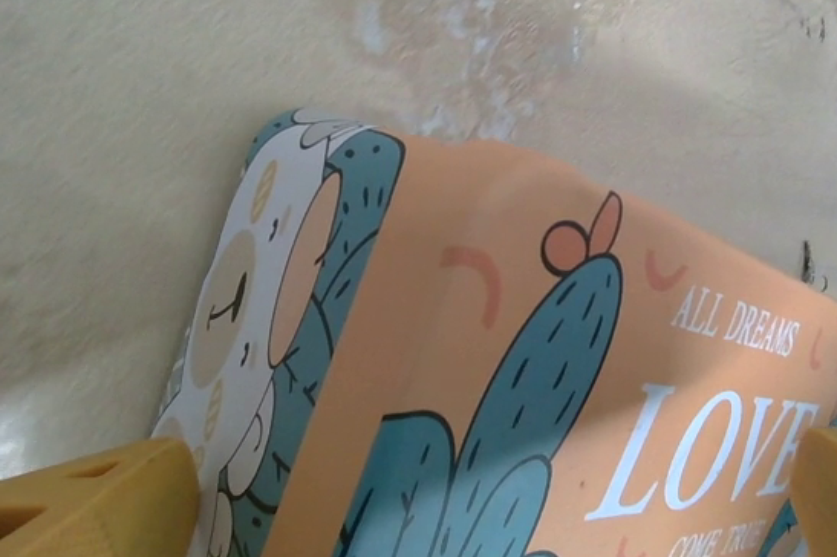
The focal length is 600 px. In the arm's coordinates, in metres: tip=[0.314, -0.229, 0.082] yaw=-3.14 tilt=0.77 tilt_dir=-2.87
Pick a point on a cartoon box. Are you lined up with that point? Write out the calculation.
Cartoon box: pixel (478, 383)
Spot straight below the gripper: (488, 458)
Gap right in the picture ≈ -0.014 m
Gap up in the picture ≈ 0.023 m
Picture right, in the arm's axes = (cos(yaw), sin(yaw)) = (cos(-3.14), sin(-3.14)) = (-1.000, -0.002)
Picture up, in the arm's axes = (-sin(yaw), cos(yaw)) = (0.002, -1.000)
Move = gap right × picture right + gap up × picture up = -0.014 × (-1.000, -0.002) + 0.023 × (0.002, -1.000) = (0.014, -0.023) m
Goal = tip + move = (0.314, -0.229) + (0.014, -0.023) = (0.328, -0.252) m
Length of the move = √(0.014² + (-0.023)²) = 0.027 m
Lined up (within 0.02 m)? 0.027 ≥ 0.02, so no
